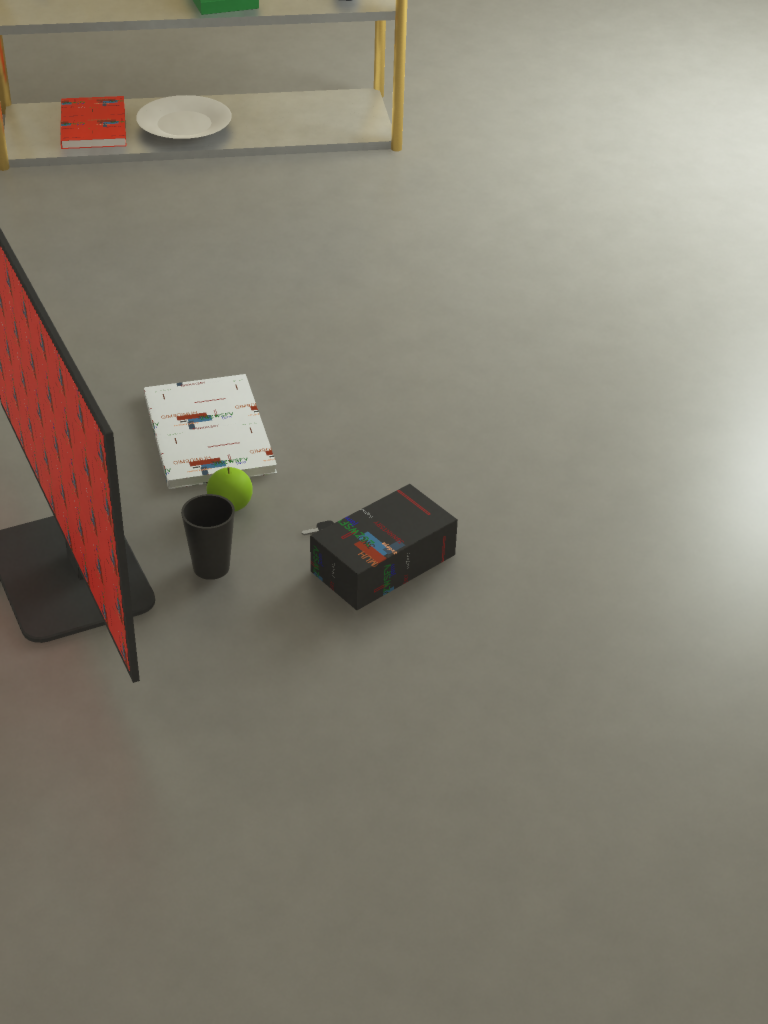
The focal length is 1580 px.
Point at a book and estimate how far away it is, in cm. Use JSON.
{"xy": [208, 429], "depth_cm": 224.2}
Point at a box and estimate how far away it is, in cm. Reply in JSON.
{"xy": [383, 546], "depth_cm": 199.0}
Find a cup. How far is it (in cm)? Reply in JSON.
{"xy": [209, 534], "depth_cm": 196.6}
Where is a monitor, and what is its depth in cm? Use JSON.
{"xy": [68, 484], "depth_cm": 183.0}
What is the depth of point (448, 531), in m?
2.035
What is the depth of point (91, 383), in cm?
234.6
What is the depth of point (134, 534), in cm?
209.0
